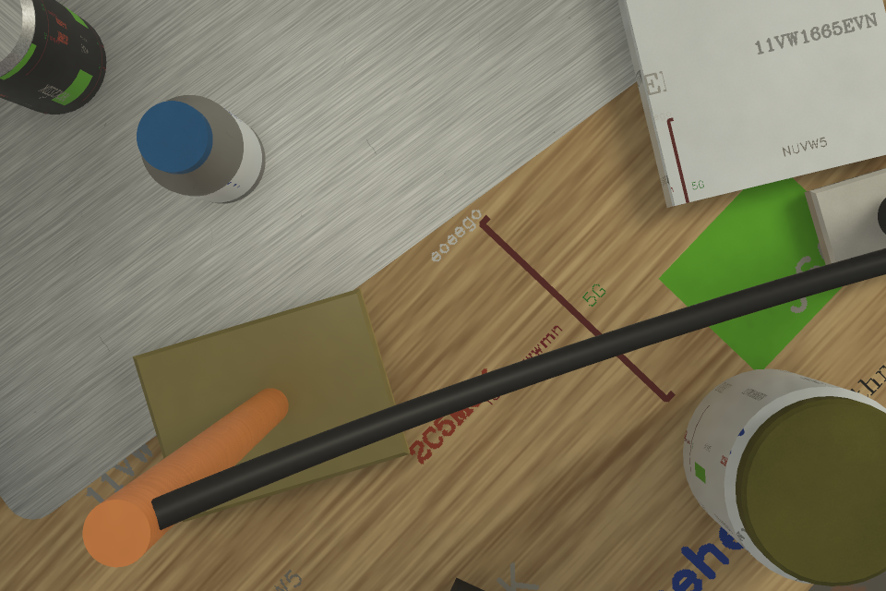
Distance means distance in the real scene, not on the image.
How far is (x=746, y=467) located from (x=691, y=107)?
7.81 inches

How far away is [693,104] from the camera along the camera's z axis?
27.63 inches

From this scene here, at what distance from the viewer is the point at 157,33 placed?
0.719 meters

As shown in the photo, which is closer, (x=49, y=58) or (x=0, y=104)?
(x=49, y=58)

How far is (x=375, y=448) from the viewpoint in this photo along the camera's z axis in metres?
0.709

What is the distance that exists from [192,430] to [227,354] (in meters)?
0.043

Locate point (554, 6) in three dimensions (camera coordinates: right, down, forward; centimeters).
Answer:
(5.7, -14.9, 71.9)

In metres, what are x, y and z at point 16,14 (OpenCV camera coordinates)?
(-0.179, -0.118, 0.586)

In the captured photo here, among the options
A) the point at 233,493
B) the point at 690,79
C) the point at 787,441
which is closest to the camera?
the point at 233,493

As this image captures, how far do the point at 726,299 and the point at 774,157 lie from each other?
0.233 meters

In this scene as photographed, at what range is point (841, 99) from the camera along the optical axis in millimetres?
702

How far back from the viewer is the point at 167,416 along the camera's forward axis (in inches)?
27.91

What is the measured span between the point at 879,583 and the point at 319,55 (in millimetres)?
880

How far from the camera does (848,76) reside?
2.302 ft

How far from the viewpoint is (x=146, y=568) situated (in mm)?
726

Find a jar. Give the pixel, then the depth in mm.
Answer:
[794, 474], 594 mm

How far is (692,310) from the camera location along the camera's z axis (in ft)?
1.607

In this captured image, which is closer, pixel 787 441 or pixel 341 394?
pixel 787 441
